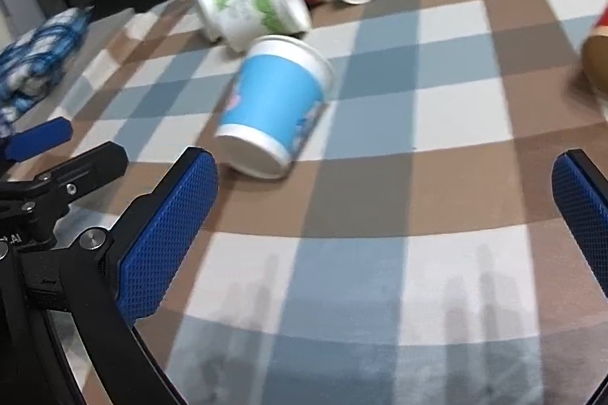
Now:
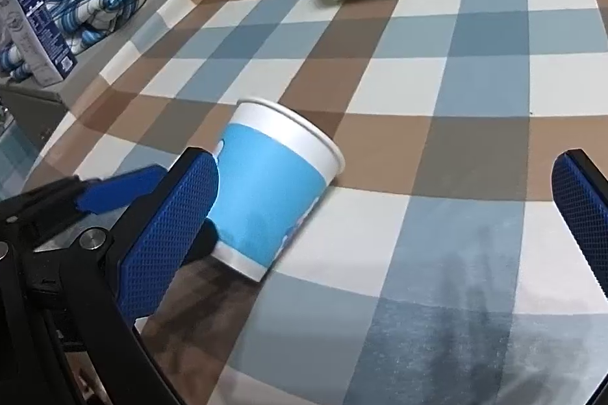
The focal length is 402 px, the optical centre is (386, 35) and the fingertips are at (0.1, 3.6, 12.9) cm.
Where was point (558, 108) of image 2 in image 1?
[444, 140]
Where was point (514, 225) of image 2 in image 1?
[397, 260]
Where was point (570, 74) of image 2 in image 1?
[458, 104]
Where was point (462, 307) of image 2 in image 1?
[350, 340]
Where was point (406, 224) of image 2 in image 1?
[297, 265]
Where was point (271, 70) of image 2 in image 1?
[181, 126]
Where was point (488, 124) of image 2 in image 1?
[374, 163]
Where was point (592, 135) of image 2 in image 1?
[476, 164]
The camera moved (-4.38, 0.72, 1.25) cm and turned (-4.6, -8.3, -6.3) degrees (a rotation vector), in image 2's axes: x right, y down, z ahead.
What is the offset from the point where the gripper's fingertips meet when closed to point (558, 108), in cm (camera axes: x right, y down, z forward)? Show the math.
Same point in image 1: (444, 140)
Lens distortion: too large to triangulate
Depth ≈ 23.5 cm
Right of the camera ≈ 10.9 cm
Down from the camera ≈ 4.6 cm
From the fingertips = (right, down, depth) − fingertips = (10.9, 4.6, 23.5) − (0.1, 3.6, 12.9) = (10.8, 1.0, 10.6) cm
Between the fingers? no
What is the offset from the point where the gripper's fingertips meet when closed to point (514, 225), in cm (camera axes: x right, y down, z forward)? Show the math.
Same point in image 1: (397, 260)
Lens distortion: too large to triangulate
Depth ≈ 17.9 cm
Right of the camera ≈ 6.5 cm
Down from the camera ≈ 9.6 cm
From the fingertips = (right, down, depth) − fingertips = (6.5, 9.6, 17.9) − (0.1, 3.6, 12.9) = (6.4, 6.0, 5.0) cm
Between the fingers? no
